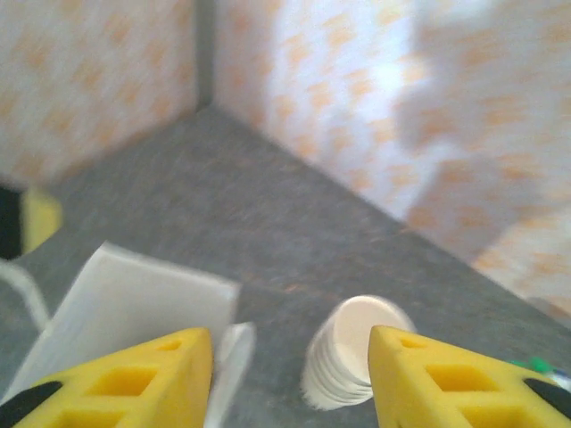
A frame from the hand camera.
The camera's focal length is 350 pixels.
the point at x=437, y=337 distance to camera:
56.8 cm
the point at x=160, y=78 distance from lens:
73.4 cm
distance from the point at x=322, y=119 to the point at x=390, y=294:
36.1 cm
